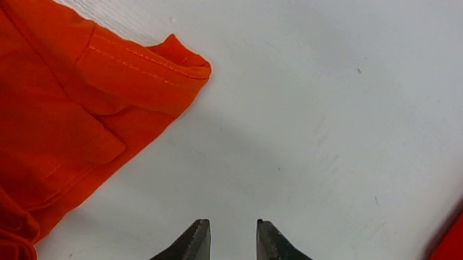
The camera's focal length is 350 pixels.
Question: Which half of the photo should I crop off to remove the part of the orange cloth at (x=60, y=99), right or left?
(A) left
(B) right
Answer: A

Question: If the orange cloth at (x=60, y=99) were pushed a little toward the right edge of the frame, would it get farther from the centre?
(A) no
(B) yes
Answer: A

